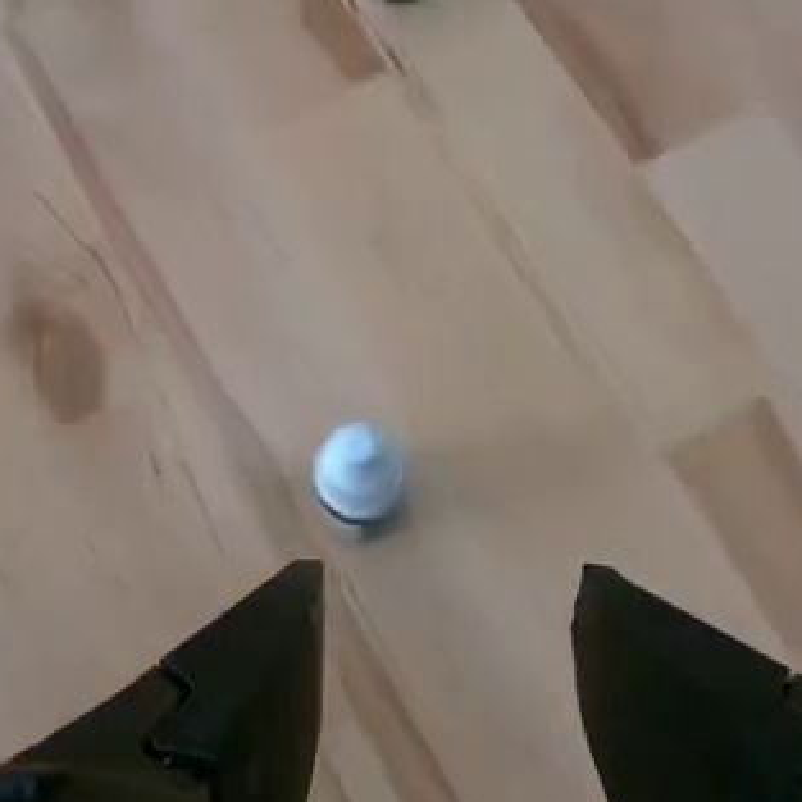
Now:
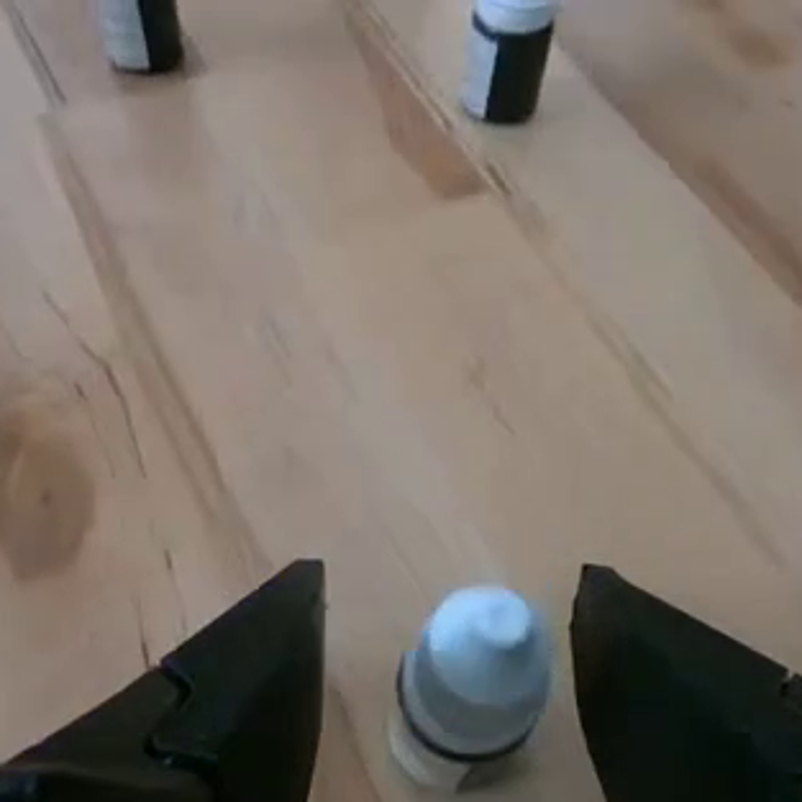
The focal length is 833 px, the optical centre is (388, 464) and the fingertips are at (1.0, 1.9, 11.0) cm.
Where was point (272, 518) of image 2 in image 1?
[234, 369]
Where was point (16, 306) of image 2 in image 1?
[19, 208]
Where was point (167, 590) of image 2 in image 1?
[167, 423]
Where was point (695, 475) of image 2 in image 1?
[538, 316]
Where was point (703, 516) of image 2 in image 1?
[541, 348]
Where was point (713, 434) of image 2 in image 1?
[555, 281]
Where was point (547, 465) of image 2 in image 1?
[430, 316]
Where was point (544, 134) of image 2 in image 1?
[436, 9]
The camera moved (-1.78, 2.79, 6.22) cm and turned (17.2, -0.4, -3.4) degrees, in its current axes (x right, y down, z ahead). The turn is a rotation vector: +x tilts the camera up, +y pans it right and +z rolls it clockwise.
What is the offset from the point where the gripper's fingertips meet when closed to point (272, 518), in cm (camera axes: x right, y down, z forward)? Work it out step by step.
Same point in image 1: (234, 369)
Lens distortion: small
With the camera's turn undone = (234, 369) rotated by (-17.2, 0.4, 3.4) degrees = (237, 612)
Disparity in y = 612 - 518 = 94 px
Pixels from centre = 612 - 464 = 148 px
Depth = (focal length × move down - pixels from centre × move ahead) / disparity = (833 × 2.79 - 148 × 6.22) / 94 = (2324.07 - 920.56) / 94 = 1403.51 / 94 = 14.9 cm
Right of the camera = (x - centre x) × depth / focal length = (272 - 388) × 14.9 / 833 = -2.1 cm
Down from the camera = (y - centre y) × depth / focal length = (518 - 464) × 14.9 / 833 = 1.0 cm
Offset = (right, down, depth) - fingertips = (-2.1, 1.0, 14.9) - (1.0, 1.9, 11.0) = (-3.1, -0.9, 3.9) cm
Would the fingertips close on that exact spot? no
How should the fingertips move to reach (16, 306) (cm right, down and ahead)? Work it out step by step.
Same point in image 1: (19, 208)
Lens distortion: small
With the camera's turn undone = (19, 208) rotated by (-17.2, 0.4, 3.4) degrees = (51, 446)
Disparity in y = 446 - 306 = 140 px
Pixels from centre = 446 - 464 = -18 px
Depth = (focal length × move down - pixels from centre × move ahead) / disparity = (833 × 2.79 - (-18) × 6.22) / 140 = (2324.07 - (-111.96)) / 140 = 2436.03 / 140 = 17.4 cm
Right of the camera = (x - centre x) × depth / focal length = (16 - 388) × 17.4 / 833 = -7.8 cm
Down from the camera = (y - centre y) × depth / focal length = (306 - 464) × 17.4 / 833 = -3.3 cm
Offset = (right, down, depth) - fingertips = (-7.8, -3.3, 17.4) - (1.0, 1.9, 11.0) = (-8.8, -5.2, 6.4) cm
Would the fingertips close on that exact spot? no
